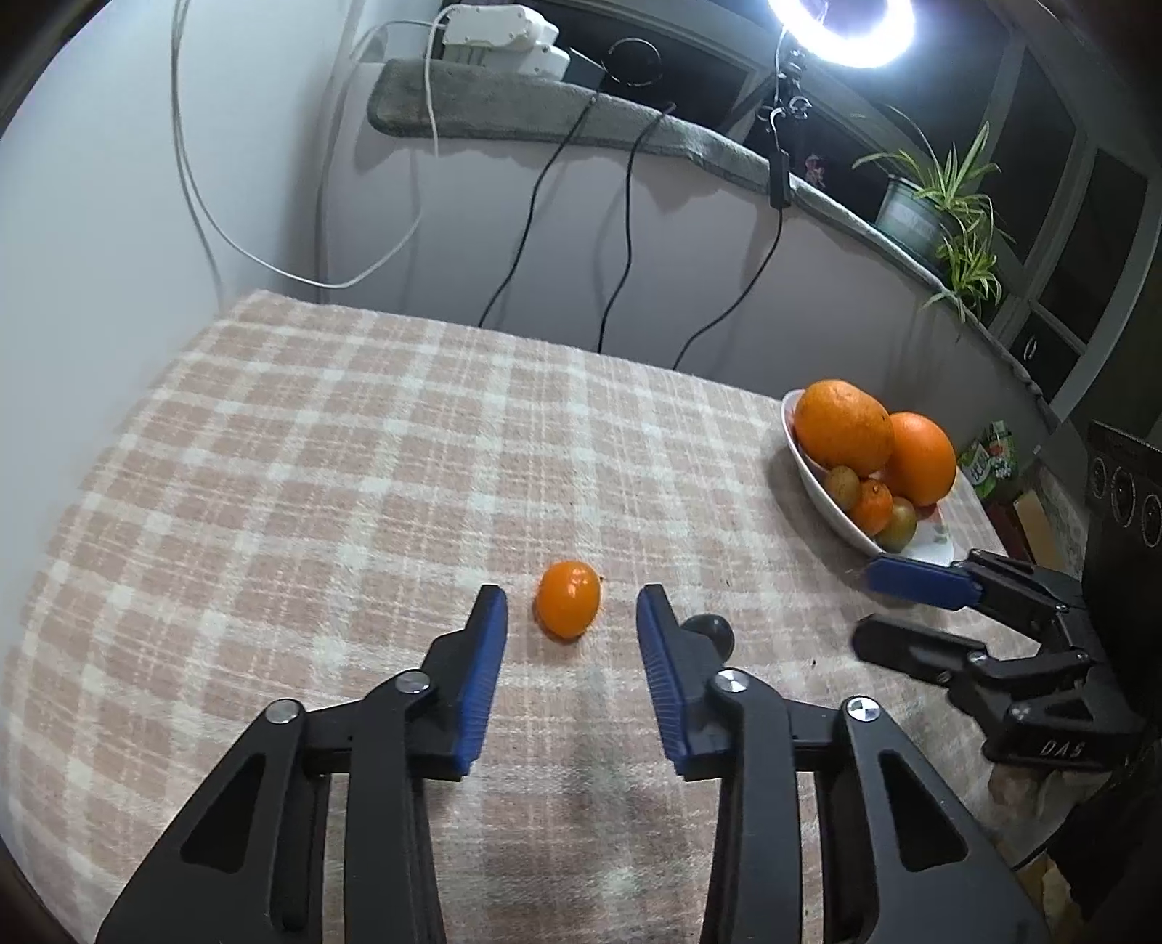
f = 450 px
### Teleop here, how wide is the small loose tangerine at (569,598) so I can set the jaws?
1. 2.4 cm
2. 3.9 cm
1

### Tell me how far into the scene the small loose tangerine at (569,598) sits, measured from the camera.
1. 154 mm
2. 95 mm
1

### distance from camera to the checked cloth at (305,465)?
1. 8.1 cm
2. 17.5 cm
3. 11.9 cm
2

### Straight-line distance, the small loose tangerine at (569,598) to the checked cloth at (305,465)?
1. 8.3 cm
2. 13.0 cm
2

